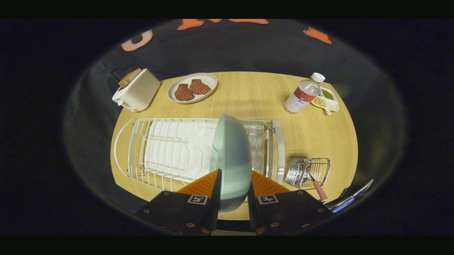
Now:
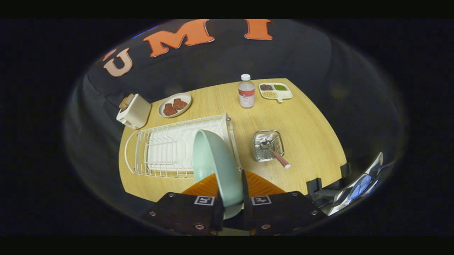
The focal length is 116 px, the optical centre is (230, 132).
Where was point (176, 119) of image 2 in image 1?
[190, 107]
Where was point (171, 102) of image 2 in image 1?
[188, 83]
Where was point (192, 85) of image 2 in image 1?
[221, 66]
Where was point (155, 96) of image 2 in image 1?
[170, 73]
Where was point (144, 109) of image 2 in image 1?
[151, 87]
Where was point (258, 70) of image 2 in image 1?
[307, 67]
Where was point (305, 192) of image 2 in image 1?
hidden
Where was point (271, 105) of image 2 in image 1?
[316, 114]
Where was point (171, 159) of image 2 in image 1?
[177, 165]
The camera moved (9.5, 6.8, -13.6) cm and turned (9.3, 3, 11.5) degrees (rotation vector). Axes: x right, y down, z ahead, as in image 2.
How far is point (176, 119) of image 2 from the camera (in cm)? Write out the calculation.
In image 1: (190, 107)
Lens distortion: small
With the camera's turn undone = (190, 107) rotated by (-9.3, -3, -11.5) degrees = (181, 135)
Disparity in y = 135 - 119 = 16 px
Pixels from centre = 135 - 132 = 3 px
Depth = (focal length * move down - pixels from centre * move ahead) / disparity = (116 * 6.8 - 3 * (-13.6)) / 16 = (788.8 - (-40.8)) / 16 = 829.6 / 16 = 51.9 cm
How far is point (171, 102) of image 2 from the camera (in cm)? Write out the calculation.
In image 1: (188, 83)
Lens distortion: too large to triangulate
Depth ≈ 56.4 cm
